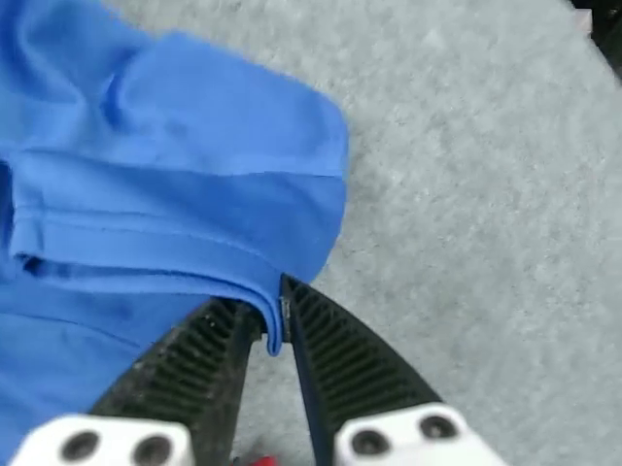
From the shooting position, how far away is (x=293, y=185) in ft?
0.755

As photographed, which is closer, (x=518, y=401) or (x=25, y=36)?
(x=25, y=36)

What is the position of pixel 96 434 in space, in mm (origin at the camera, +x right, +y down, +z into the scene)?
(-35, 34, 73)

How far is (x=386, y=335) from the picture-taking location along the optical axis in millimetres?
298

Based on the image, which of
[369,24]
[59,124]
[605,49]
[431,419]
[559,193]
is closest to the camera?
[431,419]

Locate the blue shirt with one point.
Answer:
[176, 185]

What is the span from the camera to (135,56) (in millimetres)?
207

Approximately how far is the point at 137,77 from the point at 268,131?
65 mm

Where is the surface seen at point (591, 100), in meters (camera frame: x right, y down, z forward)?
(0.216, -0.095, 0.334)

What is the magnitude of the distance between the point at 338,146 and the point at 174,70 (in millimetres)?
90

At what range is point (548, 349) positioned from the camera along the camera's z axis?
347 mm

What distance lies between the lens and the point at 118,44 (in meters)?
0.205

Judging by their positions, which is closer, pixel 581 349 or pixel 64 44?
pixel 64 44

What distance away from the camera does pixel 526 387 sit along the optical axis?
343 millimetres

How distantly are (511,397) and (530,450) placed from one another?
1.97 inches

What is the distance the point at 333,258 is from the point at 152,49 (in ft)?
0.512

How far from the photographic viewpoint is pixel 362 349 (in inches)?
3.94

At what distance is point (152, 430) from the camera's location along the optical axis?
74mm
